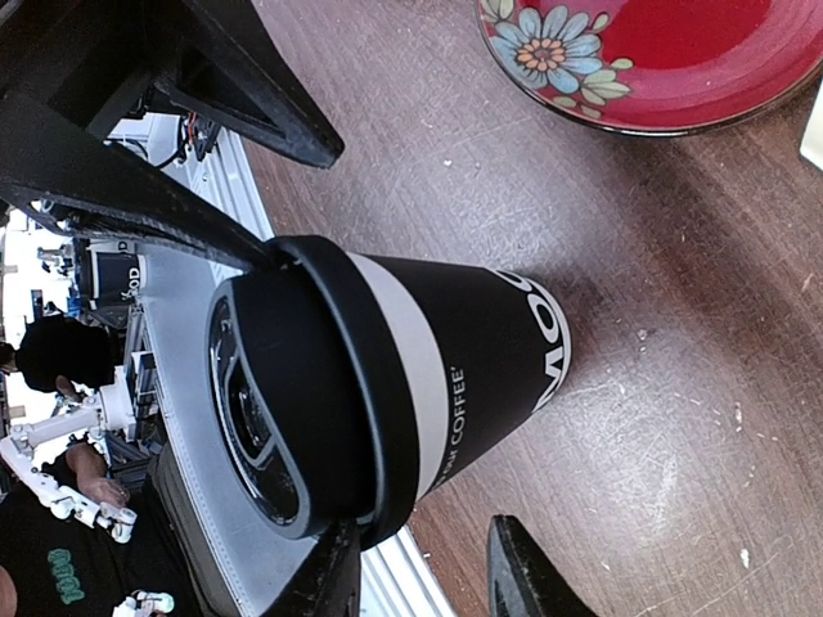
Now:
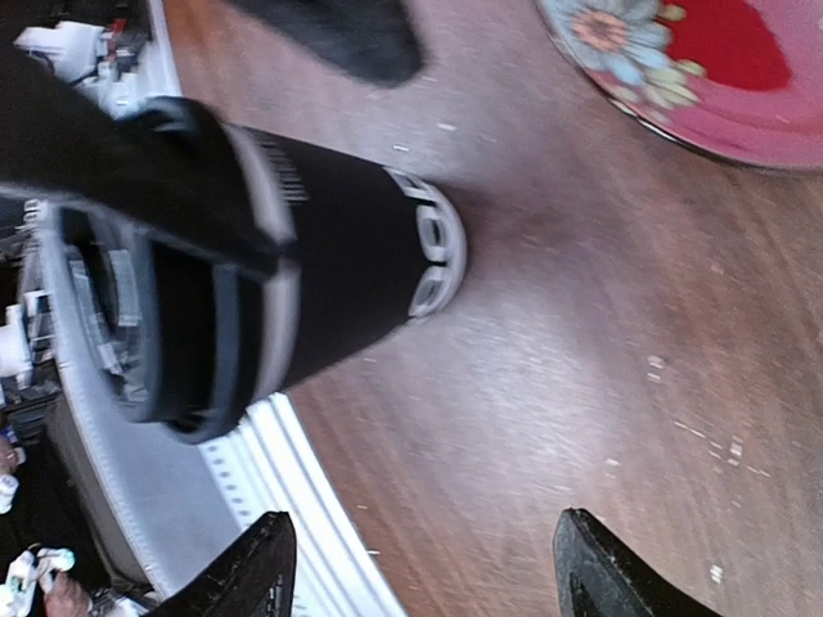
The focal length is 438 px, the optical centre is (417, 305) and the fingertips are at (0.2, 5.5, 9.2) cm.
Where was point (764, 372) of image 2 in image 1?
[751, 329]
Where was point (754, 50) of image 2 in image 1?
[673, 32]
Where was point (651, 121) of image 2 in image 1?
[593, 121]
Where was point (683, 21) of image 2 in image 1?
[607, 27]
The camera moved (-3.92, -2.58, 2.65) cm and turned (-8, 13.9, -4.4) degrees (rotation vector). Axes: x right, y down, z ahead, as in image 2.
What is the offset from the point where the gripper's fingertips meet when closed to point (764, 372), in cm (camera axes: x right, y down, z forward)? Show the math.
In image 1: (751, 329)
Lens distortion: too large to triangulate
Estimated depth ≈ 11.9 cm
Right of the camera ≈ 12.2 cm
Down from the camera ≈ 2.4 cm
From the fingertips = (right, down, depth) - fingertips = (12.2, 2.4, 11.9) - (0.2, 5.5, 9.2) = (12.0, -3.1, 2.7) cm
Is that point where the fingertips would close? no
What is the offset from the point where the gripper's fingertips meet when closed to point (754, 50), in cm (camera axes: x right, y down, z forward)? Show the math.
In image 1: (673, 32)
Lens distortion: too large to triangulate
Estimated depth ≈ 9.7 cm
Right of the camera ≈ 11.1 cm
Down from the camera ≈ -8.4 cm
From the fingertips = (right, down, depth) - fingertips = (11.1, -8.4, 9.7) - (0.2, 5.5, 9.2) = (10.9, -13.9, 0.5) cm
Is that point where the fingertips would close? no
